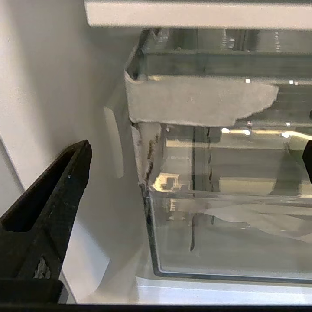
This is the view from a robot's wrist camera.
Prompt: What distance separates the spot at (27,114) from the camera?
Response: 0.112 m

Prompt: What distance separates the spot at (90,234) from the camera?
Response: 0.155 m

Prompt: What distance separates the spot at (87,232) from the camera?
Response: 0.151 m

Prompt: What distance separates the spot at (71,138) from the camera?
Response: 0.133 m

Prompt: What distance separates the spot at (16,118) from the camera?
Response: 0.114 m

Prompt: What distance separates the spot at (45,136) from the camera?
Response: 0.119 m

